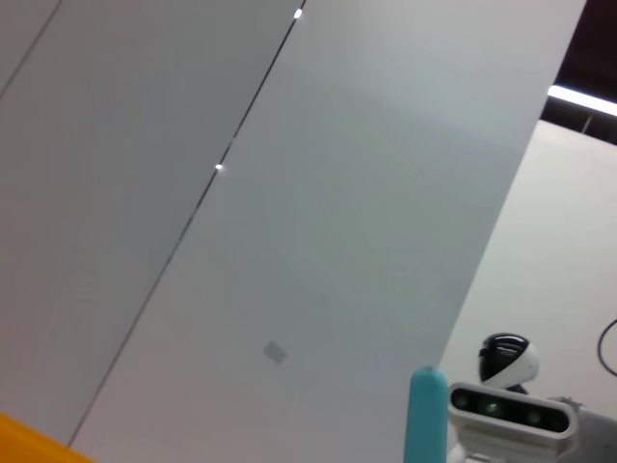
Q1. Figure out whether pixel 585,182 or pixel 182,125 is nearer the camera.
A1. Pixel 182,125

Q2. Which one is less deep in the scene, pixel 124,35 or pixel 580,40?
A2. Pixel 124,35

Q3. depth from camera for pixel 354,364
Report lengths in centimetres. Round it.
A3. 78 centimetres

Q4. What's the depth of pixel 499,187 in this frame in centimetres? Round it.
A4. 83 centimetres

